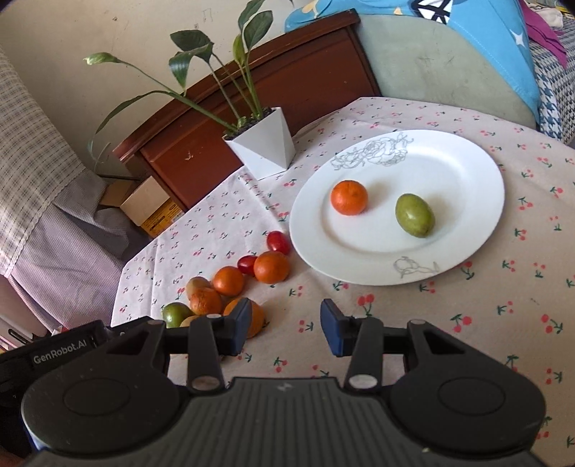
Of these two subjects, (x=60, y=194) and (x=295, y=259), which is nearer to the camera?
(x=295, y=259)

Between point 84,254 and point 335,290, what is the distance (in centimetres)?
54.0

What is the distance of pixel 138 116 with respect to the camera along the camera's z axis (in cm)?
67.4

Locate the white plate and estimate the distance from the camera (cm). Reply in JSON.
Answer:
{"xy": [482, 180], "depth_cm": 17.5}

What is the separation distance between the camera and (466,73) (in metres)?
0.247

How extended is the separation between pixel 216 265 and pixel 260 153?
0.169 metres

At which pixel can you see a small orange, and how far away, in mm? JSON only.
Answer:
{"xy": [349, 197], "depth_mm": 230}

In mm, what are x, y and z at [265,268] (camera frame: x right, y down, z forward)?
(-15, 23, 225)

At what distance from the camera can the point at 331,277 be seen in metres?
0.208

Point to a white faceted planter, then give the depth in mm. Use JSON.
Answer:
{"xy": [262, 144], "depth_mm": 356}

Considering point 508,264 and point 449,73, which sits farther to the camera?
point 449,73

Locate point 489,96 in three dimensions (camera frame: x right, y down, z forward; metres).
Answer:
(0.275, -0.194, 0.237)

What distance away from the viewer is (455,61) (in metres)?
0.248

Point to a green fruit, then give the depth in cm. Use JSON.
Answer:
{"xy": [415, 214], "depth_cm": 17.6}

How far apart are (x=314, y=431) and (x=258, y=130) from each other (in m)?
0.358

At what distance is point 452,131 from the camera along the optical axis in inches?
9.74

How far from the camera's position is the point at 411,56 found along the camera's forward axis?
32.1 cm

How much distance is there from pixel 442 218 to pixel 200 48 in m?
0.263

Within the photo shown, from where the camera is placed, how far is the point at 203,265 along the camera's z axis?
0.315m

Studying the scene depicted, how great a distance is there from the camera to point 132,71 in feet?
1.930

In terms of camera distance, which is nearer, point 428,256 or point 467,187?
point 428,256
